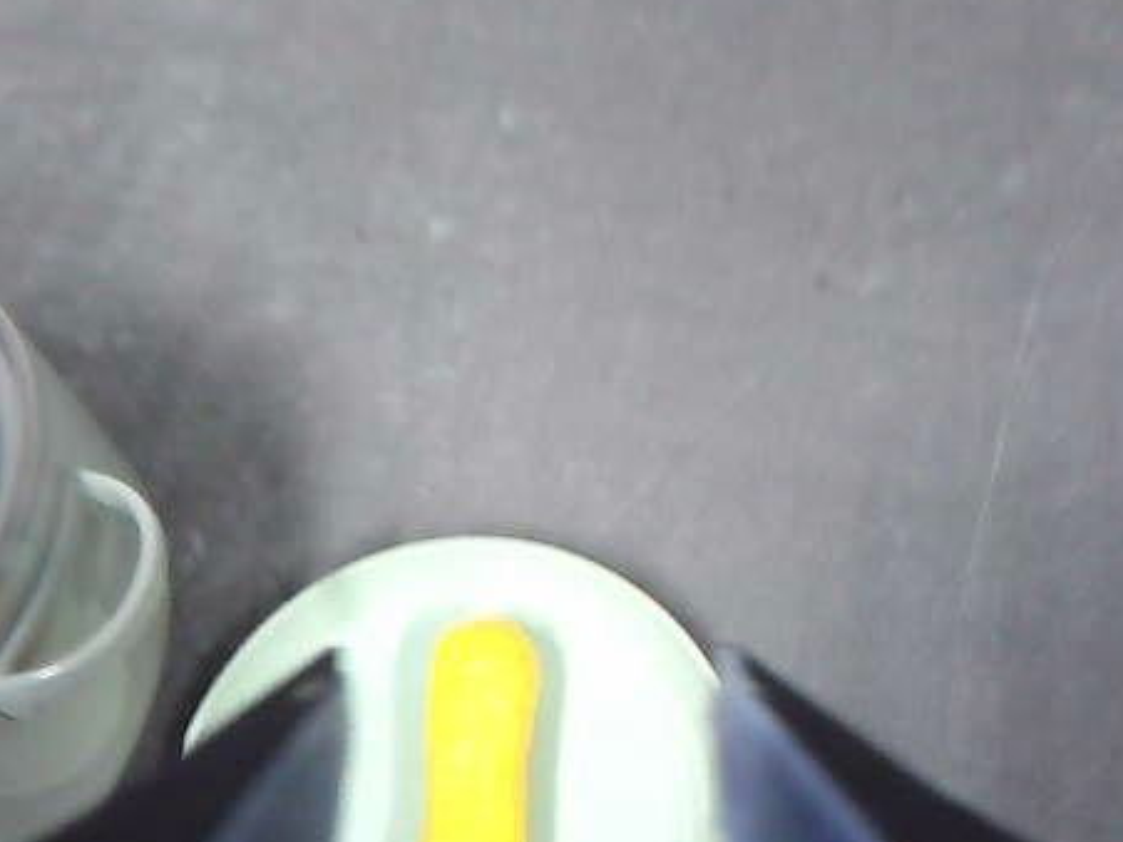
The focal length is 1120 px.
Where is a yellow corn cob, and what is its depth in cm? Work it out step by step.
Pixel: (483, 684)
Edge pixels: (426, 824), (525, 832)
Span in pixels = sqrt((525 - 426)**2 + (832 - 824)**2) = 99 px
Real span ~ 3.2 cm
Distance = focal length * real span / span in pixels = 1120 * 3.2 / 99 = 36.2 cm
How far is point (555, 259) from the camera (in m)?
0.541
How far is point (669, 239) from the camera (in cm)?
54.3
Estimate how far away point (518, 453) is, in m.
0.482
